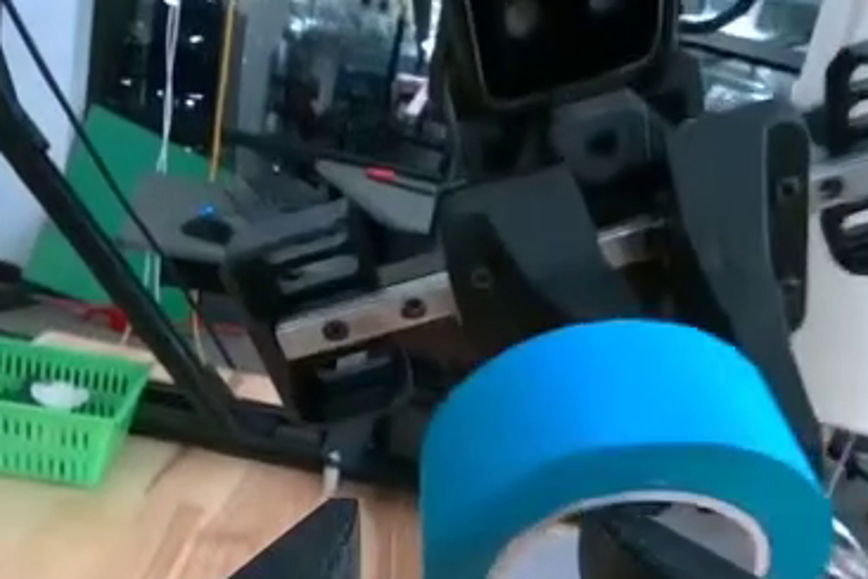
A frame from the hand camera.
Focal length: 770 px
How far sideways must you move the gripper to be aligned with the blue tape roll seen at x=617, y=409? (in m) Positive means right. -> 0.017
